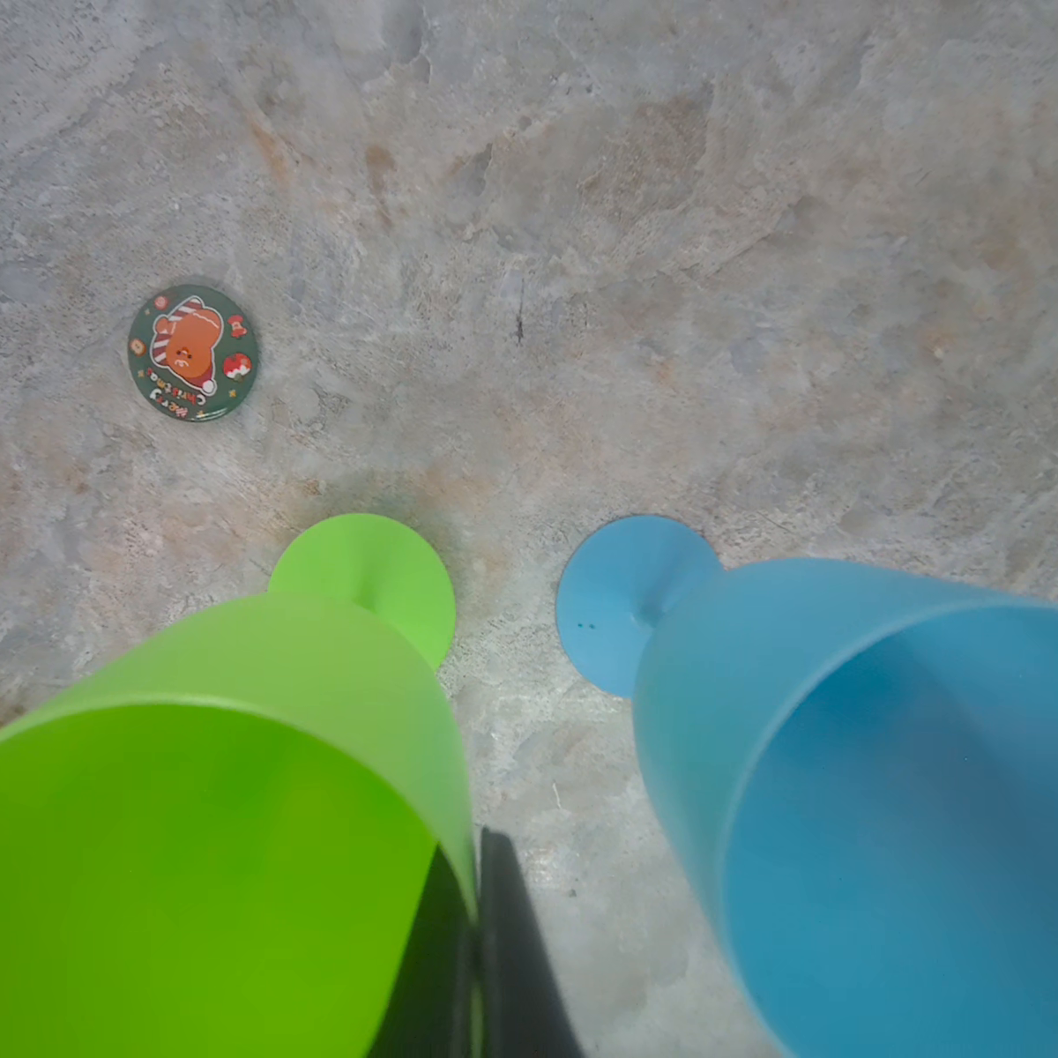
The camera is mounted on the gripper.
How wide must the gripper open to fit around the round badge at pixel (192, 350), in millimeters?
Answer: 49
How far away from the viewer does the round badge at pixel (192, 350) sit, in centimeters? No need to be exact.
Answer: 23
